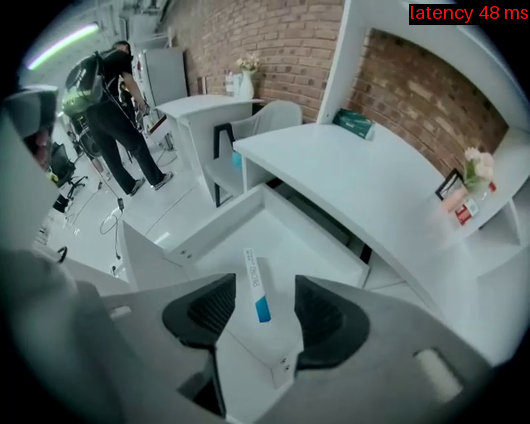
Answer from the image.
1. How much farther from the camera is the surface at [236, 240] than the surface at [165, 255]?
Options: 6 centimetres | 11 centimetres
11 centimetres
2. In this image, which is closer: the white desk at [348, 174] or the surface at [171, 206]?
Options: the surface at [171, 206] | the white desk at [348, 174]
the white desk at [348, 174]
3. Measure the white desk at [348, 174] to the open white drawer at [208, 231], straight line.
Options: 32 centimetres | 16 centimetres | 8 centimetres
32 centimetres
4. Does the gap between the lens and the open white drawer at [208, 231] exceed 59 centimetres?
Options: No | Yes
No
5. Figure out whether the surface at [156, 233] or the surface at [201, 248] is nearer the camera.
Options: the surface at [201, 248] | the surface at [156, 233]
the surface at [201, 248]
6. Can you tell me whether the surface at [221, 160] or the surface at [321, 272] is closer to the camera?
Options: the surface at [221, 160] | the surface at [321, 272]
the surface at [321, 272]
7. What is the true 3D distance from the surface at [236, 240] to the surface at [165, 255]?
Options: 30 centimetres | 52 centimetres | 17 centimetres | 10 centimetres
17 centimetres
